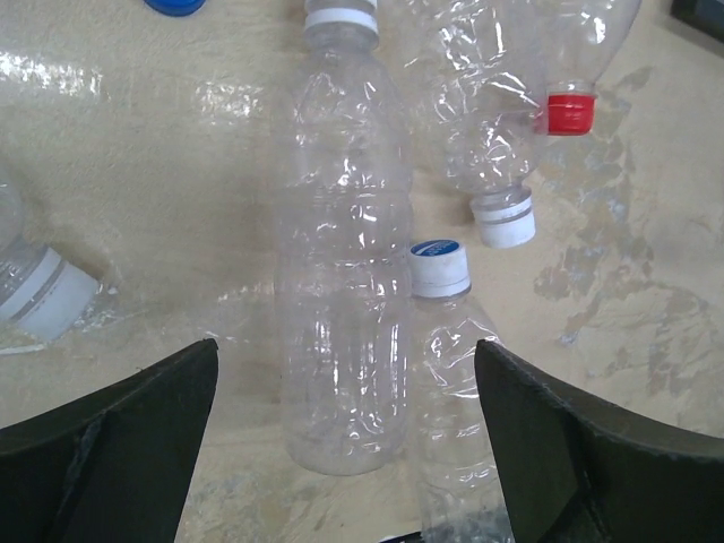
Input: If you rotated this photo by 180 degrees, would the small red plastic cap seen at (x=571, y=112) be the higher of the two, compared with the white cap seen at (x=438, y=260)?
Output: No.
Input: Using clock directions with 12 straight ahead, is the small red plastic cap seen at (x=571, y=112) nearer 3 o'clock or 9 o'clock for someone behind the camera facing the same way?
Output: 3 o'clock.
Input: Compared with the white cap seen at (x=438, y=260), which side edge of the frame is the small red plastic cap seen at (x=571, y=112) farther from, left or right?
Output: Left.
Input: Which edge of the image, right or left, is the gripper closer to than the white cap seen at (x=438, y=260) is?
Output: Left.
